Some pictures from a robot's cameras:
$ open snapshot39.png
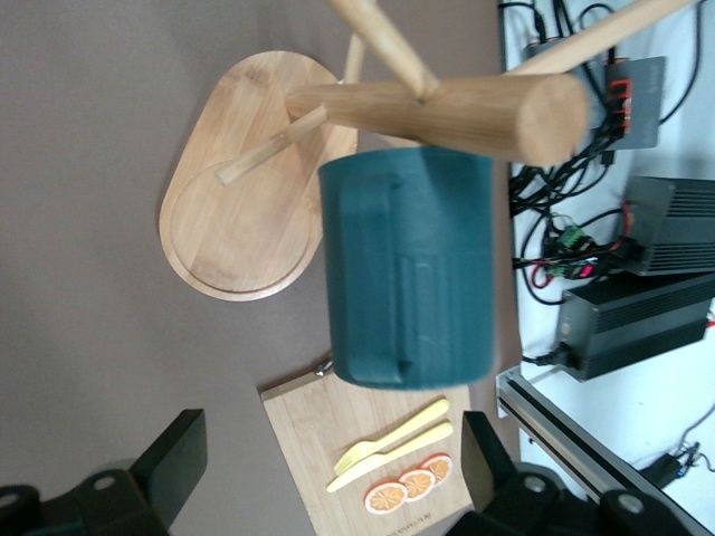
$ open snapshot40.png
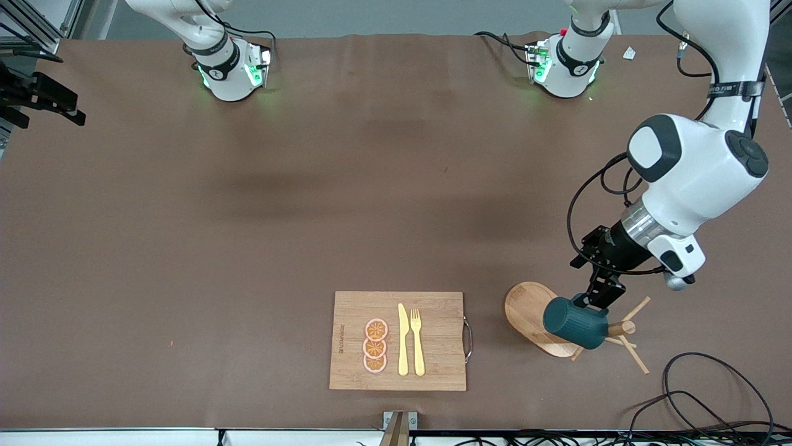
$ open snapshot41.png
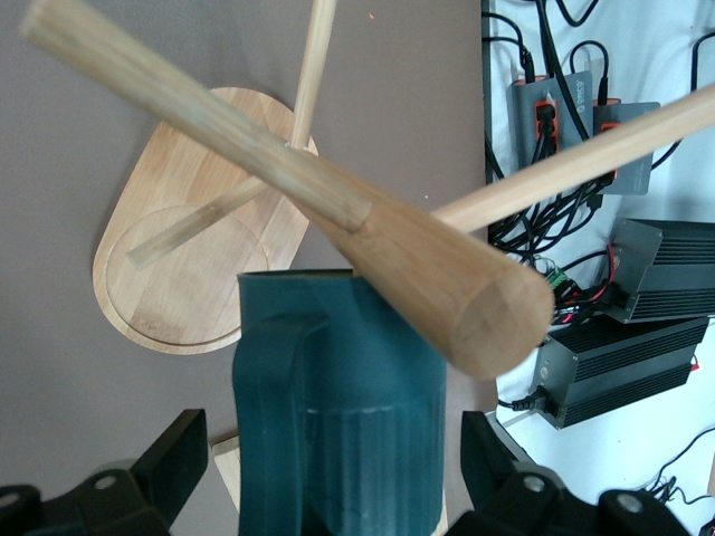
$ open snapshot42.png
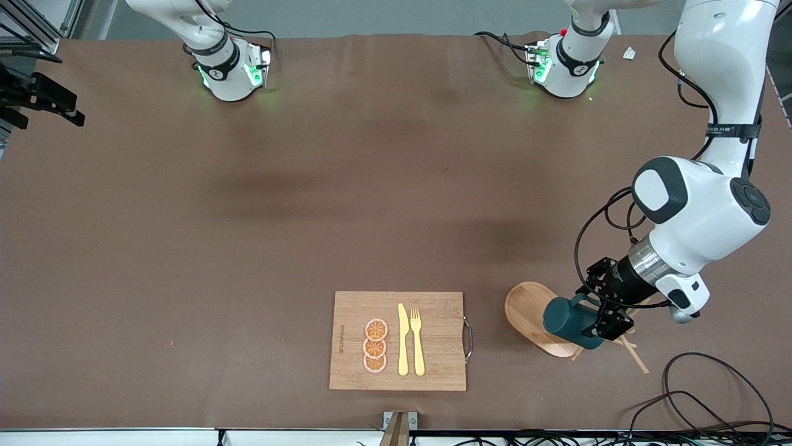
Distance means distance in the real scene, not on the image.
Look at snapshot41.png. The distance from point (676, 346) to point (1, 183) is 74.7 centimeters.
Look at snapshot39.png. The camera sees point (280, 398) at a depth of 44.7 centimeters.
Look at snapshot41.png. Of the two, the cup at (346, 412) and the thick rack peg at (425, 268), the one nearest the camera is the thick rack peg.
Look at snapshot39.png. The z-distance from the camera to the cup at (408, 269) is 16.6 centimeters.
